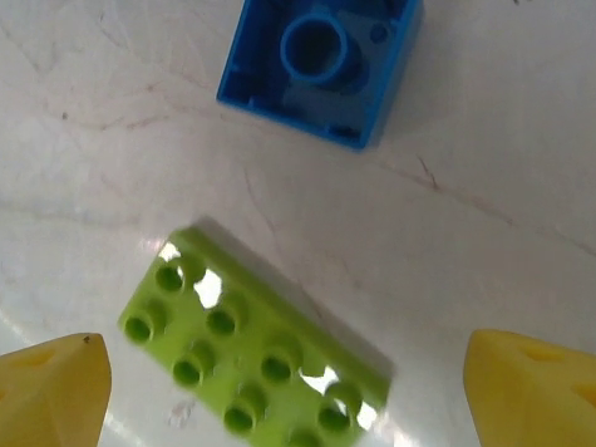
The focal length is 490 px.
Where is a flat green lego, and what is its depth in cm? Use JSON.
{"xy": [259, 366], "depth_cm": 11.2}
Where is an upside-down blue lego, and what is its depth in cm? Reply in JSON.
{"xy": [321, 45], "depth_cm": 10.6}
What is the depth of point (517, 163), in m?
0.103
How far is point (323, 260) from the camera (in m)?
0.118
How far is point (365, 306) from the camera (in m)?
0.116
